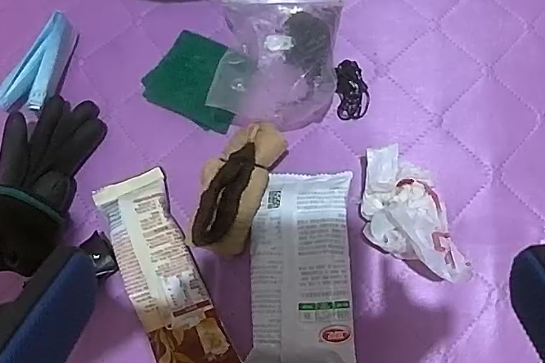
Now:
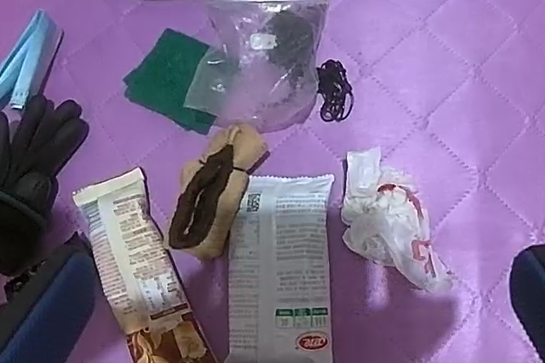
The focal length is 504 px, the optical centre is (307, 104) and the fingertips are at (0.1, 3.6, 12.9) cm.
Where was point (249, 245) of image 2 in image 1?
[271, 241]
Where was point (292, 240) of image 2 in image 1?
[314, 236]
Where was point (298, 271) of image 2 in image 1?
[320, 266]
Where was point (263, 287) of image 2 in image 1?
[286, 282]
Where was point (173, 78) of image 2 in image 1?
[192, 78]
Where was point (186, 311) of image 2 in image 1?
[209, 308]
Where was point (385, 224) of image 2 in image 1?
[405, 217]
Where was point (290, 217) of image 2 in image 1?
[311, 213]
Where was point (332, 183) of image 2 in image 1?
[351, 179]
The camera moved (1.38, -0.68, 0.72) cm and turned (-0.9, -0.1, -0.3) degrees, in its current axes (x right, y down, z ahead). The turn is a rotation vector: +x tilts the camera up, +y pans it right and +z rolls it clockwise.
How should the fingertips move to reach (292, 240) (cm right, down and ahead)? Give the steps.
Match in image 1: (314, 236)
Lens distortion: small
Corrected for the turn = (314, 236) rotated by (0.9, 0.1, 0.3) degrees = (314, 228)
Shift in x = 314 - 292 = 22 px
Pixels from centre = 314 - 307 = 7 px
Depth = (focal length · move right - pixels from centre · move ahead) / shift = (504 · 1.38 - 7 · 0.72) / 22 = (695.52 - 5.04) / 22 = 690.48 / 22 = 31.4 cm
Right of the camera ≈ -1.0 cm
Down from the camera ≈ 8.7 cm
Offset = (right, down, depth) - fingertips = (-1.0, 8.7, 31.4) - (0.1, 3.6, 12.9) = (-1.1, 5.1, 18.5) cm
Would closing now pinch that exact spot? no
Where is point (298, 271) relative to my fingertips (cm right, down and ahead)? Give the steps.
Match in image 1: (320, 266)
Lens distortion: small
Corrected for the turn = (320, 266) rotated by (0.9, 0.1, 0.3) degrees = (320, 257)
Shift in x = 320 - 298 = 22 px
Pixels from centre = 320 - 307 = 13 px
Depth = (focal length · move right - pixels from centre · move ahead) / shift = (504 · 1.38 - 13 · 0.72) / 22 = (695.52 - 9.36) / 22 = 686.16 / 22 = 31.2 cm
Right of the camera ≈ -0.6 cm
Down from the camera ≈ 10.8 cm
Offset = (right, down, depth) - fingertips = (-0.6, 10.8, 31.2) - (0.1, 3.6, 12.9) = (-0.7, 7.2, 18.3) cm
Would closing now pinch that exact spot? no
